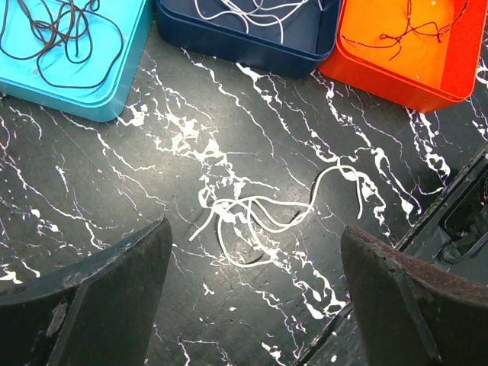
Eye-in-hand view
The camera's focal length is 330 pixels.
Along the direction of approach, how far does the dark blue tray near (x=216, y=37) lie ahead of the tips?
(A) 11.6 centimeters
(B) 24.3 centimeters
(B)
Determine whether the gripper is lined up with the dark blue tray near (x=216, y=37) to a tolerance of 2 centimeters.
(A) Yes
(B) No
(B)
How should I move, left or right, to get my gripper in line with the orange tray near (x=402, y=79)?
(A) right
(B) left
(A)
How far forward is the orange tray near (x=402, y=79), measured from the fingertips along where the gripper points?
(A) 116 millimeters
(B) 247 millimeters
(B)
